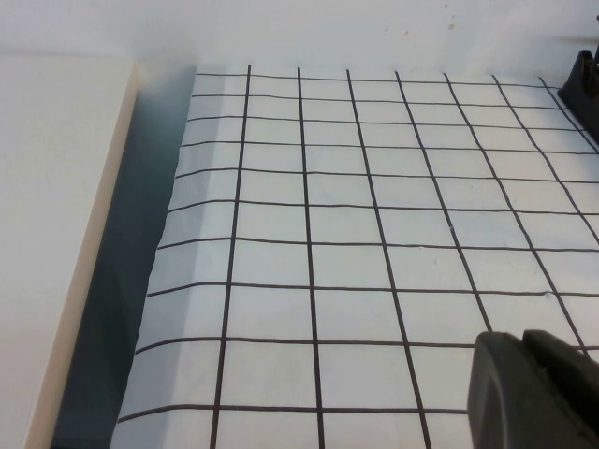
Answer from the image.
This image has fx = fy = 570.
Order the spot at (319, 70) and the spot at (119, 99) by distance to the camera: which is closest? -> The spot at (119, 99).
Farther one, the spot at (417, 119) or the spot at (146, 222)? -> The spot at (146, 222).
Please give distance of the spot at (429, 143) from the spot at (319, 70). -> 15.8 centimeters.
